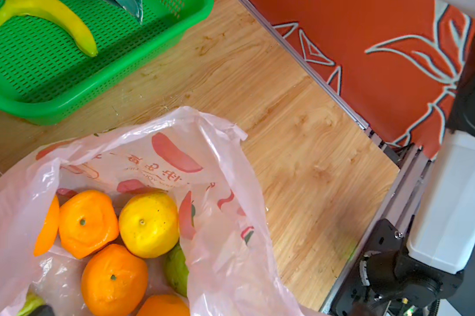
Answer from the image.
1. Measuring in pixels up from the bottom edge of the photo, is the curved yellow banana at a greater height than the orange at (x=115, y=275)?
yes
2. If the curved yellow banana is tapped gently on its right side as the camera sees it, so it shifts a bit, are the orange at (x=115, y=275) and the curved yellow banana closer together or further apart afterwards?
further apart
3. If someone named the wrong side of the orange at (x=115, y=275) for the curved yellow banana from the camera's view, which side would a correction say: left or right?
left
